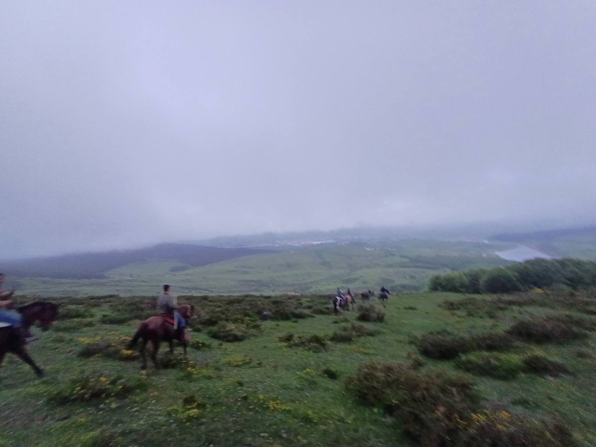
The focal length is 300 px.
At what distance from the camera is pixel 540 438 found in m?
6.67

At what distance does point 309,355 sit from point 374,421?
668 cm

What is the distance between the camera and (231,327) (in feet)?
63.8

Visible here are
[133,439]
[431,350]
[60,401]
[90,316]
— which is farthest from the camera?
[90,316]

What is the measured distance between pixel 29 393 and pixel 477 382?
50.9 feet

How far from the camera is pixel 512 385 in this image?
11352 millimetres

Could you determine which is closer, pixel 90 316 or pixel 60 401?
pixel 60 401

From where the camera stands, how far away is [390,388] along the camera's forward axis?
9906 mm

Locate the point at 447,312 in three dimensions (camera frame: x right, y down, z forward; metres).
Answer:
(14.23, 8.51, 28.34)

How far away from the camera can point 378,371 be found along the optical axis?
11.0 meters

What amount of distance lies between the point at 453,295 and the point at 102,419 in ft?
153

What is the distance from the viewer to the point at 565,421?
867 centimetres

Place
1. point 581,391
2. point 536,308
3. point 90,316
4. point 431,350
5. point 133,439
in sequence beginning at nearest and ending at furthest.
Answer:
point 133,439 < point 581,391 < point 431,350 < point 90,316 < point 536,308

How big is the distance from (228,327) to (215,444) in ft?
42.7

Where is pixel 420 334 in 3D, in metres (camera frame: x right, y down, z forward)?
(8.25, 7.50, 20.03)

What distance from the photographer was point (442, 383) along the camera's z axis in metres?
9.98

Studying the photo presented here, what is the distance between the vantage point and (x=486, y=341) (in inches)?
615

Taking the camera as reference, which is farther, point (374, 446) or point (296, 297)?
point (296, 297)

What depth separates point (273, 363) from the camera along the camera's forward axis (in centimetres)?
1357

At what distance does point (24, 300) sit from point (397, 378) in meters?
34.9

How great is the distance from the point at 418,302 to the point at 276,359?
2844cm

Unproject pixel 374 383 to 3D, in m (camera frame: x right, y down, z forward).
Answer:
(2.63, 5.46, 10.16)

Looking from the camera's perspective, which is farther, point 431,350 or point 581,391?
point 431,350
